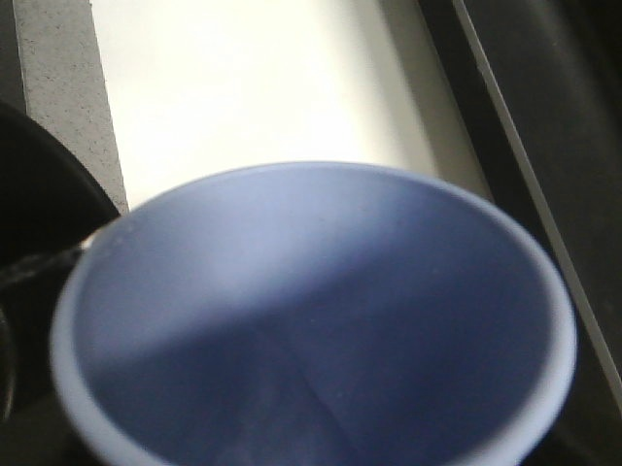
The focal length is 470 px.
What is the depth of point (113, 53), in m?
0.48
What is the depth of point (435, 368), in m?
0.12
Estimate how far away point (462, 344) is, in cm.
10.9
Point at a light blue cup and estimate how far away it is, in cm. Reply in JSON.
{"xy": [301, 315], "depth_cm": 13.9}
